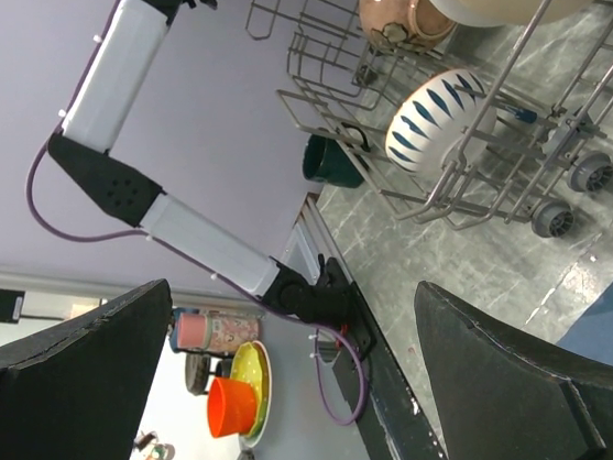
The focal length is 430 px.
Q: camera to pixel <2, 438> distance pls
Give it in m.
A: 0.069
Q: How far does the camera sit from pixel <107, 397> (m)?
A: 0.104
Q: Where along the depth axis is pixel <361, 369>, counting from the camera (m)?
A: 0.612
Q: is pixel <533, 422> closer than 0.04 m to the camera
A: No.
